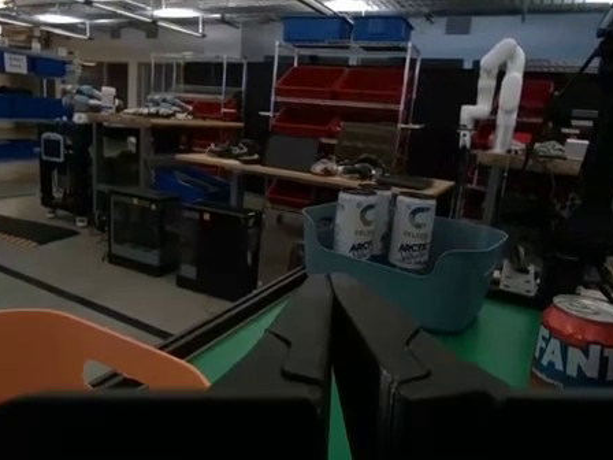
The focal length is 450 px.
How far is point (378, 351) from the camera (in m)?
0.068
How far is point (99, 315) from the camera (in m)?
2.323
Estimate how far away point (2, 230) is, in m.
3.527
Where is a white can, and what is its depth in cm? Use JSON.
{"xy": [415, 204], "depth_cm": 59.8}
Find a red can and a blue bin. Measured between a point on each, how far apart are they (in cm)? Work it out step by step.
Red can: pixel (586, 337), depth ≈ 33.8 cm
Blue bin: pixel (376, 28), depth ≈ 346.6 cm
Gap across the image ≈ 166.1 cm
Depth gap = 346.6 - 33.8 = 312.8 cm
Straight-line distance = sqrt(gap across the image^2 + depth gap^2) = sqrt(166.1^2 + 312.8^2) = 354.2 cm
